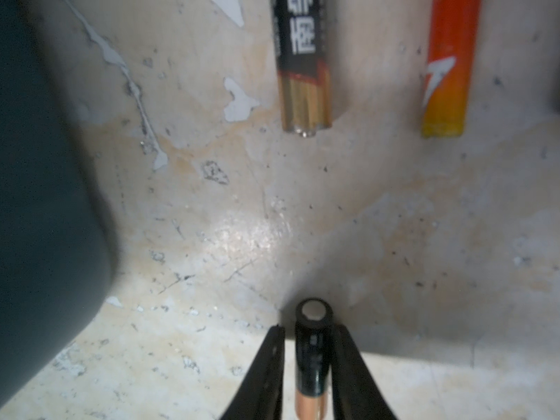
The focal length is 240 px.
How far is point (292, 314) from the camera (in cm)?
9.5
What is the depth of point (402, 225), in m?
0.08
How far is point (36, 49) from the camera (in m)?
0.08
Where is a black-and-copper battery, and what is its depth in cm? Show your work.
Pixel: (298, 18)
Edge pixels: (277, 69), (327, 66)
Apparent span = sqrt((327 - 277)^2 + (69 - 66)^2) = 50 px
Actual span ≈ 1.2 cm
Depth = focal length * actual span / apparent span = 240 * 1.2 / 50 = 5.8 cm
